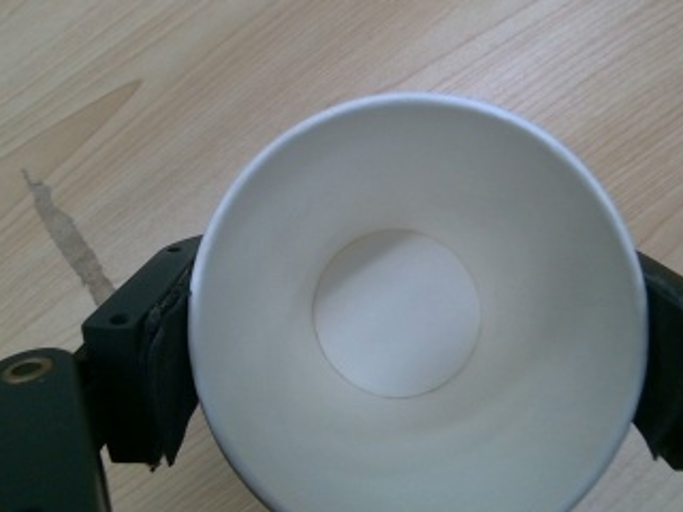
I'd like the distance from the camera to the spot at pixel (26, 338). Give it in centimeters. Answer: Approximately 15.8 centimeters.
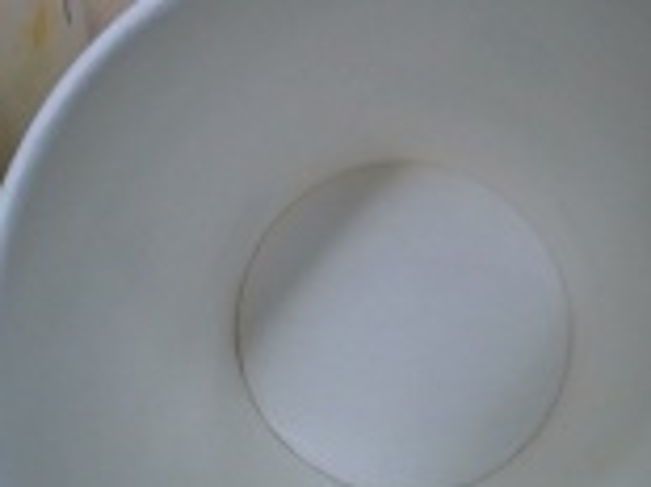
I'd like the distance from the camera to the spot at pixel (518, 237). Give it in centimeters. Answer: Approximately 13.8 centimeters.
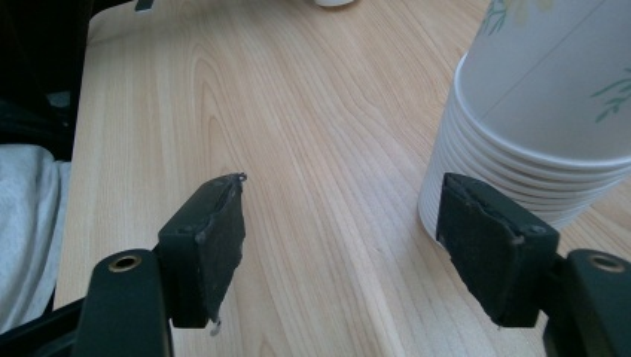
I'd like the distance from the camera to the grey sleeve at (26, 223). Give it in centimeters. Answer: Approximately 23.5 centimeters.
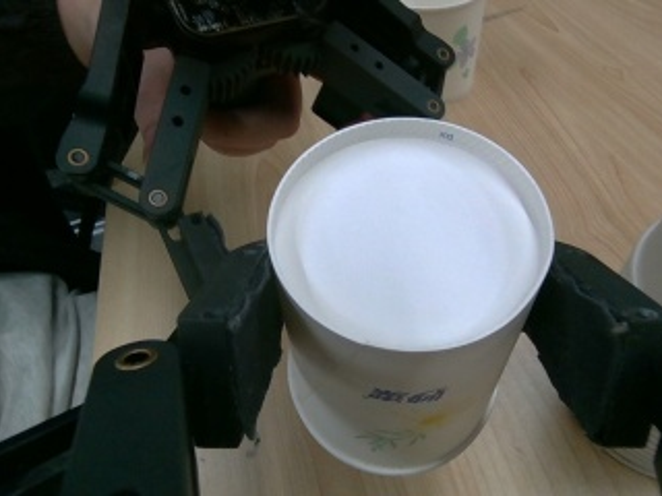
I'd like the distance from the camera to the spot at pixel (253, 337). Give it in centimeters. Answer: Approximately 7.6 centimeters.
